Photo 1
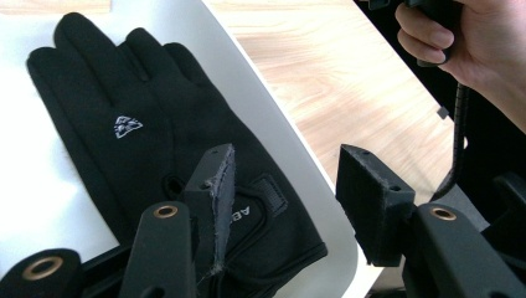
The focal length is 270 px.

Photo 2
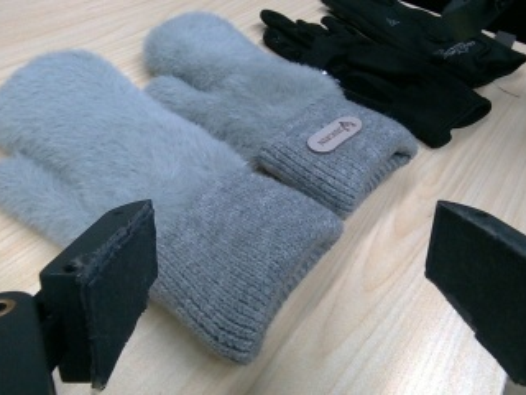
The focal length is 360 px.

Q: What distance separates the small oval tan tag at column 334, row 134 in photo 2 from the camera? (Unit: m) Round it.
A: 0.20
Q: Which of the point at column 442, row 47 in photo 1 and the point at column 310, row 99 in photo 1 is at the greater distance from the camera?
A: point at column 310, row 99 in photo 1
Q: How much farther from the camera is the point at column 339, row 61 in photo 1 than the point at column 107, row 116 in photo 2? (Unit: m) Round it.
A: 0.28
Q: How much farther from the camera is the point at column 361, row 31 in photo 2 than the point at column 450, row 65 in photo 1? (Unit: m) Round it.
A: 0.13
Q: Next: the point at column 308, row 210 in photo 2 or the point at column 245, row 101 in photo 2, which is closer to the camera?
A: point at column 308, row 210 in photo 2
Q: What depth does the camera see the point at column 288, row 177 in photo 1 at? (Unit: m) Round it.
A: 0.22
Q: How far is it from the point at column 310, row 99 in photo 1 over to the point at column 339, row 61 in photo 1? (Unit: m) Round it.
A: 0.14
